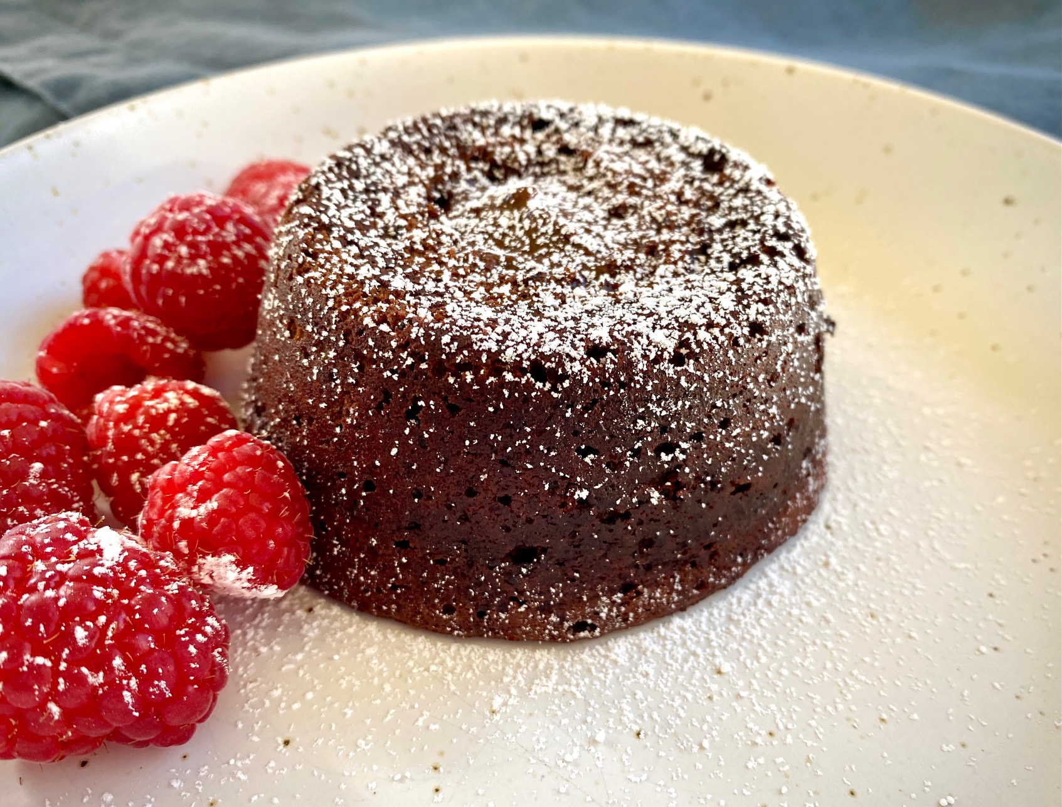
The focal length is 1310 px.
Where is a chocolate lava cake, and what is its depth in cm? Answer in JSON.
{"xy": [542, 370], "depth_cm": 15.7}
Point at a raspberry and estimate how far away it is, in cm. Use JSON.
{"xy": [231, 517], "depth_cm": 15.8}
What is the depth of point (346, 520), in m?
0.170
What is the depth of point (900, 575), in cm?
18.1
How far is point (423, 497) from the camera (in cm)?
16.4
